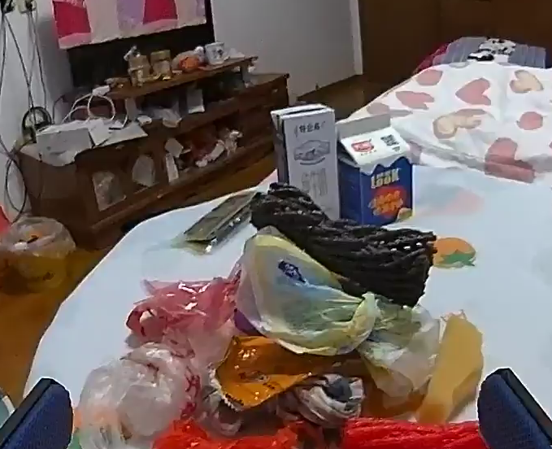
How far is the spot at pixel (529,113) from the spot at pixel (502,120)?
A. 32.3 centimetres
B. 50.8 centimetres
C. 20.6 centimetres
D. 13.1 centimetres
D
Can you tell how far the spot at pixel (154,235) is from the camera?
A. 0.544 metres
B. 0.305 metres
A
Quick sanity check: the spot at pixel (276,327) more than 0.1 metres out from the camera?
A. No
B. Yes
B
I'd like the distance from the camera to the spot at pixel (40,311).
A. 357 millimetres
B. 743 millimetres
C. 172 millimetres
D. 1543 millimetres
D
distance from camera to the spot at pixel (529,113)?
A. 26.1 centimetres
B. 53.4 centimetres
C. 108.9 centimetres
C
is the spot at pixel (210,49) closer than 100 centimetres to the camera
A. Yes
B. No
B
